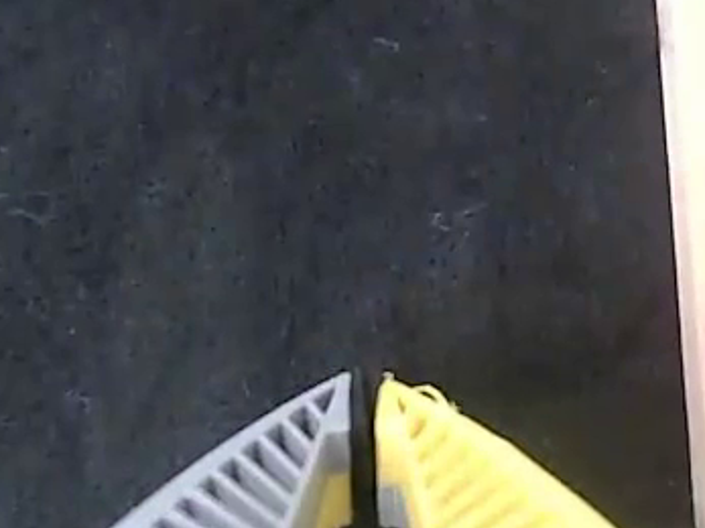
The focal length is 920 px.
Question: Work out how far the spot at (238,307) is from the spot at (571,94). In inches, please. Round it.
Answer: 2 inches.

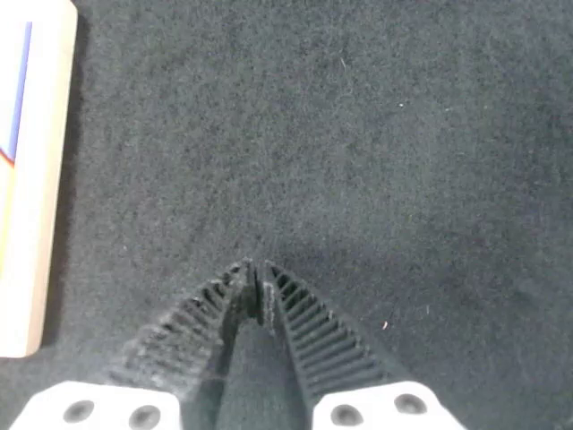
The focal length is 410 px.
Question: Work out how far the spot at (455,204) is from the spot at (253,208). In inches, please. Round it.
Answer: 3 inches.

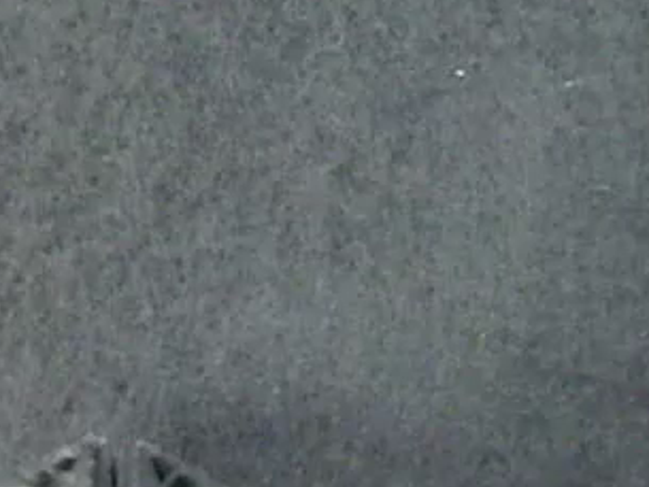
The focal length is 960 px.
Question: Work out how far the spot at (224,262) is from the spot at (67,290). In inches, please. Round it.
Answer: 1 inch.

